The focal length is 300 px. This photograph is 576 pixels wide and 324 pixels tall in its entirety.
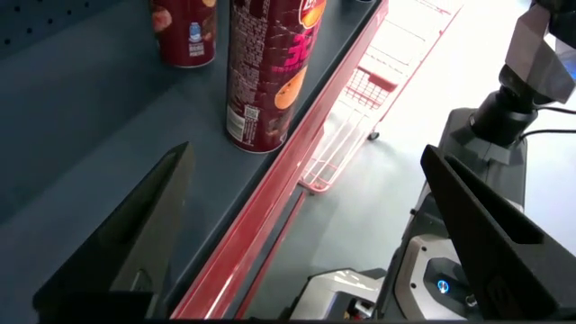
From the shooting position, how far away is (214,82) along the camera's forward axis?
0.341 meters

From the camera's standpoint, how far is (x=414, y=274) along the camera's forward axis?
40.1 centimetres

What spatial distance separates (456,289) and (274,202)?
0.303 metres

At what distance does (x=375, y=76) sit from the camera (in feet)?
2.607

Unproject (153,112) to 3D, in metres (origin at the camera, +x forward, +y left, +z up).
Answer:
(0.302, 0.137, 0.056)

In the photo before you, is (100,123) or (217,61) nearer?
(100,123)

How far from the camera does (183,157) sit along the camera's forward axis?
11.4 centimetres

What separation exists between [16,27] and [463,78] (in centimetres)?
226.9

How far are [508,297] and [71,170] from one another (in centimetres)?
30.0

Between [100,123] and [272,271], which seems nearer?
[100,123]

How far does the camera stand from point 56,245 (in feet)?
0.715

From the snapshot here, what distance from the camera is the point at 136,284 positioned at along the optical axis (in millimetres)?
76

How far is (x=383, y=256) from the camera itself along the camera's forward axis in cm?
130.8

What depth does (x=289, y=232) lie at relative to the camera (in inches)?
48.85

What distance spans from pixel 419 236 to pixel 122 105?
430 millimetres

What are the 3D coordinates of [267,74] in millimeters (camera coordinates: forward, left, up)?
(232, 16, 72)

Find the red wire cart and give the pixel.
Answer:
(360, 118)

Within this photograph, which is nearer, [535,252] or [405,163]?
[535,252]
